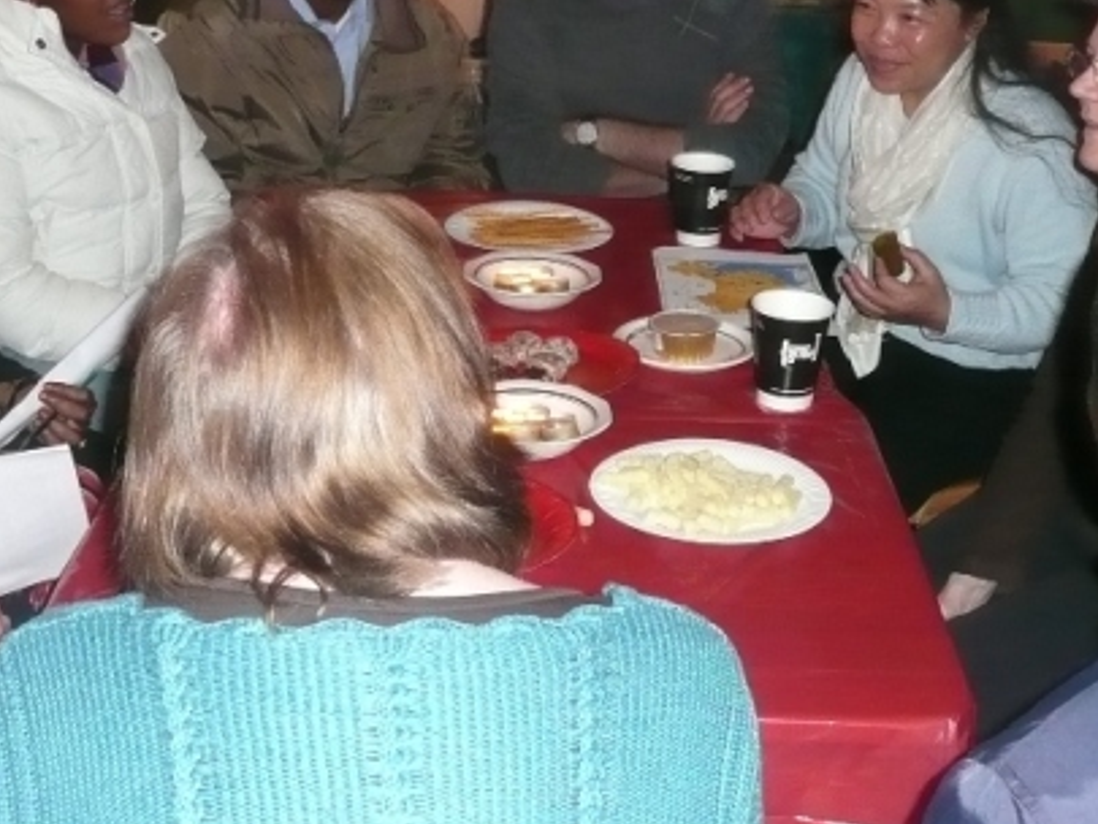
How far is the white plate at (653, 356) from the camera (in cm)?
222.6
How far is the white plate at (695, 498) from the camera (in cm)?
180.6
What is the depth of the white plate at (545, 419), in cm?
202.1
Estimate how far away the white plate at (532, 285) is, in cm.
248.4
